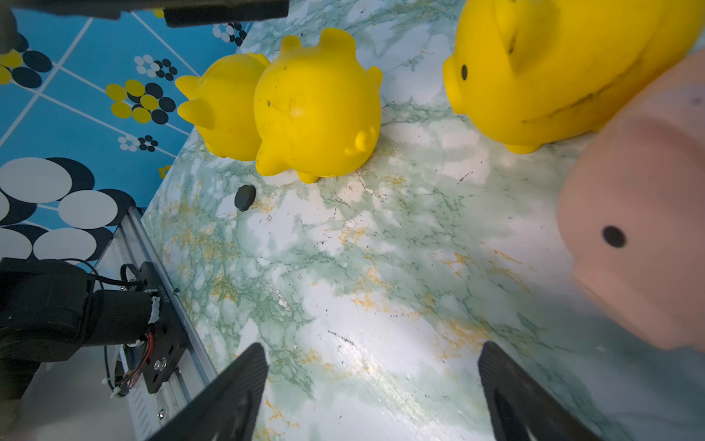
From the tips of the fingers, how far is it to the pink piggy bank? roughly 10.6 cm
